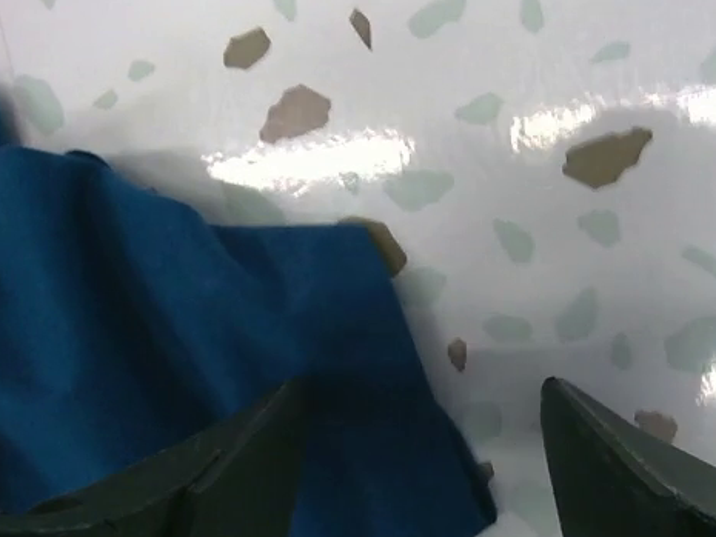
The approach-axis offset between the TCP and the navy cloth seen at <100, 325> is 0.9 cm.
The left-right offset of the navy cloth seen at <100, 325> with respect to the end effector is 7.6 cm to the left.
